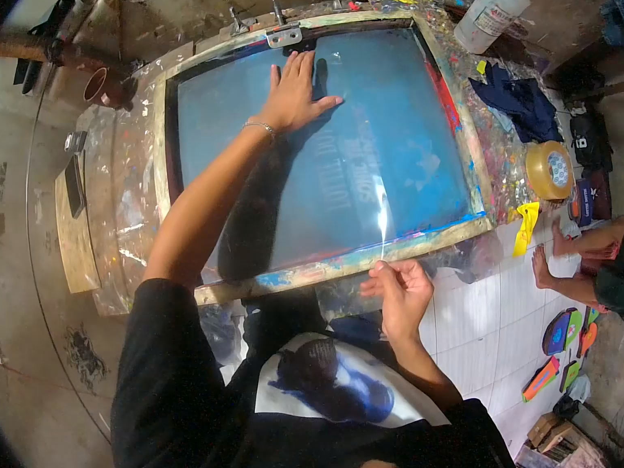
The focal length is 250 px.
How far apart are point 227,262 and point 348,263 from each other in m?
0.197

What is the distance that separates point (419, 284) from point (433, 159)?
0.684ft

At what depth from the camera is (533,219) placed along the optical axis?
364 mm

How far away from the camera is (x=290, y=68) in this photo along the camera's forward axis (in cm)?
34.0

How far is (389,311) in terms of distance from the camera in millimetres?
308

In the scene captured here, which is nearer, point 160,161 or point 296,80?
point 296,80

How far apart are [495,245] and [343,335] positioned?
0.771m

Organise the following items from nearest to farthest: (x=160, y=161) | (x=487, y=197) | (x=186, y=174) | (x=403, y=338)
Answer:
(x=403, y=338)
(x=487, y=197)
(x=160, y=161)
(x=186, y=174)

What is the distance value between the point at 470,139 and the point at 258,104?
1.182ft

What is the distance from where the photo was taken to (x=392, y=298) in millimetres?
304

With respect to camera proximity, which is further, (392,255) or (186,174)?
(186,174)

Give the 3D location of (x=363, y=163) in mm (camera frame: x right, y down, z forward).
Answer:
(80, -111, 377)

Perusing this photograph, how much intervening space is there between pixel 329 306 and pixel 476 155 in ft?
1.147

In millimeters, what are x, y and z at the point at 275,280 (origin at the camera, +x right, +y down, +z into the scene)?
(-53, 68, 357)

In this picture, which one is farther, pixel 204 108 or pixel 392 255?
pixel 204 108

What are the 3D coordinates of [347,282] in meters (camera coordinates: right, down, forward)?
(0.056, 0.077, 0.390)

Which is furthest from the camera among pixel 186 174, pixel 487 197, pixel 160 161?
pixel 186 174

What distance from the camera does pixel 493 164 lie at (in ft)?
1.179

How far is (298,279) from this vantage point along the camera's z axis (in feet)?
1.163

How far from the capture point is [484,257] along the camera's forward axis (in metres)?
0.842

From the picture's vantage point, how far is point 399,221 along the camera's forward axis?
376 mm

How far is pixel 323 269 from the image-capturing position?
0.352 meters

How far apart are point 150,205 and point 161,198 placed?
0.238 feet
